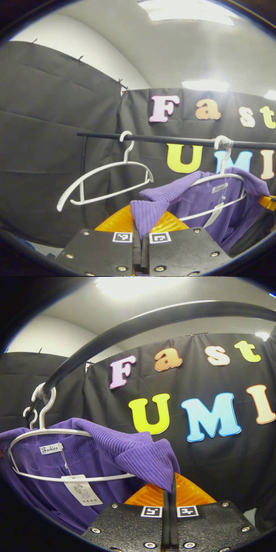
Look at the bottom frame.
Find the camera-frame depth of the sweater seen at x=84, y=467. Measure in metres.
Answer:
0.166 m
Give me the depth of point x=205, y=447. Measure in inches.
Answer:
26.5 in
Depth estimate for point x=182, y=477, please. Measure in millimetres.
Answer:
107 mm
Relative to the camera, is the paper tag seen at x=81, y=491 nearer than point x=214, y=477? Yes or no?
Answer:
yes
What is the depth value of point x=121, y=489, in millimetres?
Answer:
150 mm
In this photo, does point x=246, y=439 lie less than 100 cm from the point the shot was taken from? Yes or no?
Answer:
yes
